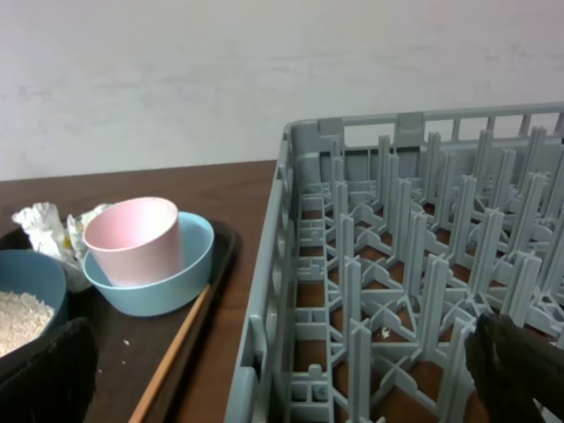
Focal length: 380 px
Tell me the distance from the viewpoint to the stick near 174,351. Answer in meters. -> 0.29 meters.
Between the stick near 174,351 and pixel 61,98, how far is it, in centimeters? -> 49 centimeters.
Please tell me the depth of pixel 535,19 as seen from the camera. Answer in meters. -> 0.51 meters.
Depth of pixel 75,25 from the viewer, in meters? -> 0.54 meters.
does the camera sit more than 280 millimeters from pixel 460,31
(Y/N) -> Y.
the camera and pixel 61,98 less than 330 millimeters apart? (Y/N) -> N.
